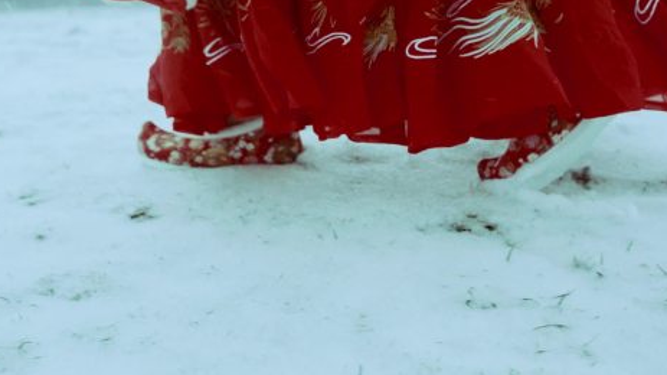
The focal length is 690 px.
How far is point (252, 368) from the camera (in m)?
0.622
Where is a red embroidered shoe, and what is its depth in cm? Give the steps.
Position in the image: (218, 147)
Edge pixels: (139, 144), (301, 150)
Apparent span = sqrt((301 - 139)^2 + (150 - 144)^2) = 162 px
Physical span: about 24.5 cm
Depth = focal length * physical span / apparent span = 690 * 24.5 / 162 = 104.4 cm
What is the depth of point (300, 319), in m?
0.684
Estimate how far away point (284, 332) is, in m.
0.666
